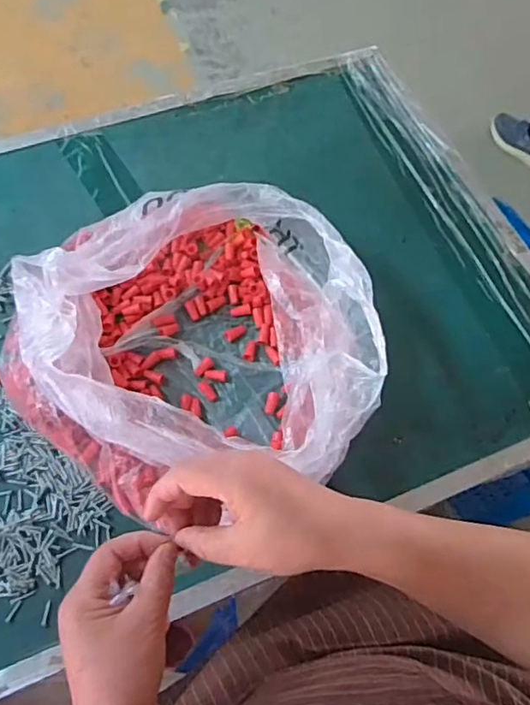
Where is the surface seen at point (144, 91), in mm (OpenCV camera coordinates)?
(-418, -902, 1956)

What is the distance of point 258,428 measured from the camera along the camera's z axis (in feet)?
1.918

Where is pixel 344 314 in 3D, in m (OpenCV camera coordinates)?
(0.082, -0.039, 0.595)

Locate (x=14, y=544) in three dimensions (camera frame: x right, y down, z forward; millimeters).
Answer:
(-230, 176, 509)

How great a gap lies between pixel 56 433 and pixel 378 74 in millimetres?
658

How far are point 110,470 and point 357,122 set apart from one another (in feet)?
1.853

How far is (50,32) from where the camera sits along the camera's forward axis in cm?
198.4

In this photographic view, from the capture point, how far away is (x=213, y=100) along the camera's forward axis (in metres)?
0.774

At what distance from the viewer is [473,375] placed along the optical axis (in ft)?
2.061

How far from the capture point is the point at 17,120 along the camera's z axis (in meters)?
1.742

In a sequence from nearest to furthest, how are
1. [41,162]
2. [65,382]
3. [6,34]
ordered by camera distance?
[65,382]
[41,162]
[6,34]

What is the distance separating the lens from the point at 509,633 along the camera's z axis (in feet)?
1.187

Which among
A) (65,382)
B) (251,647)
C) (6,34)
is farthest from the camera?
(6,34)

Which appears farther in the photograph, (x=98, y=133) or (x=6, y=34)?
(x=6, y=34)

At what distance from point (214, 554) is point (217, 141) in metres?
0.559

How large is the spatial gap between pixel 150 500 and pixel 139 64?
6.675 feet

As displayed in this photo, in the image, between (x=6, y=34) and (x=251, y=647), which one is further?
(x=6, y=34)

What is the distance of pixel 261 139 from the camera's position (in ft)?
2.492

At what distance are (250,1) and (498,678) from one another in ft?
7.901

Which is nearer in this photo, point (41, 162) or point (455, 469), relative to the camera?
point (455, 469)

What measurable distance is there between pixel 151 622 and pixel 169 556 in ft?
0.144

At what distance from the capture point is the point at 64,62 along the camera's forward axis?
1.941 m

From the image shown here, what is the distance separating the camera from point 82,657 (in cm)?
33.5
